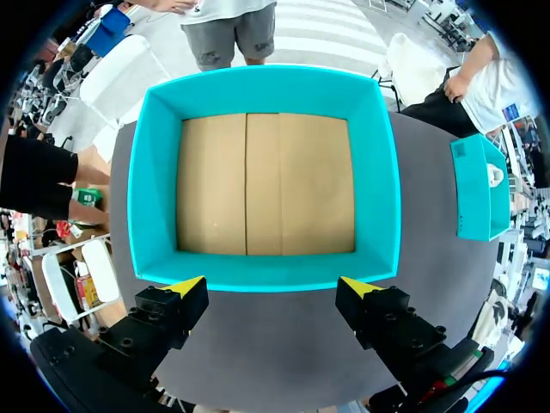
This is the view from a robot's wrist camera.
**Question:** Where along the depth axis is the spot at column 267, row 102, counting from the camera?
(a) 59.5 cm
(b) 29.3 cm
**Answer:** (b)

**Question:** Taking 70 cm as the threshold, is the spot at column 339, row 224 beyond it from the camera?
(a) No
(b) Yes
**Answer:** (a)

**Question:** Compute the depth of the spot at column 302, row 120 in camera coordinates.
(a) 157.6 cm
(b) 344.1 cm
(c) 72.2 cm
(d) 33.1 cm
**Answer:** (d)

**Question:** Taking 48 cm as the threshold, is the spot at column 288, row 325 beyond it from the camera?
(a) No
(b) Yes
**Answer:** (a)

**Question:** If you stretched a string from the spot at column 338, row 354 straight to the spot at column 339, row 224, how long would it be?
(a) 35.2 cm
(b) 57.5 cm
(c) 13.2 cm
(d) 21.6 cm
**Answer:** (a)

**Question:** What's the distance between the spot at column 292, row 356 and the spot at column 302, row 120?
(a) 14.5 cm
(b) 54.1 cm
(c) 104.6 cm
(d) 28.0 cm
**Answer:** (b)

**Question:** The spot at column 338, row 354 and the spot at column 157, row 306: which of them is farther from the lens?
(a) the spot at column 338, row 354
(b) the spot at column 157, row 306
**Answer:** (a)

